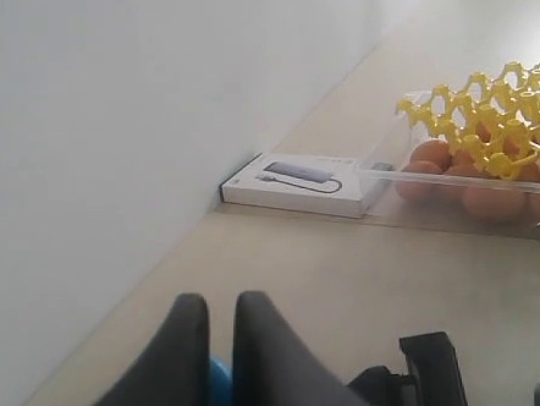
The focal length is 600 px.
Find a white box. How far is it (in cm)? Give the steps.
Pixel: (312, 184)
Edge pixels: (235, 173), (381, 191)
Span in pixels = √((381 − 235)² + (191 − 173)²) = 147 px
Actual span ≈ 17.1 cm
Depth = focal length × actual span / span in pixels = 600 × 17.1 / 147 = 69.8 cm
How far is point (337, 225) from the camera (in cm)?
60.9
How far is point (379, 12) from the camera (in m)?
1.061
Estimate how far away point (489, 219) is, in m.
0.554
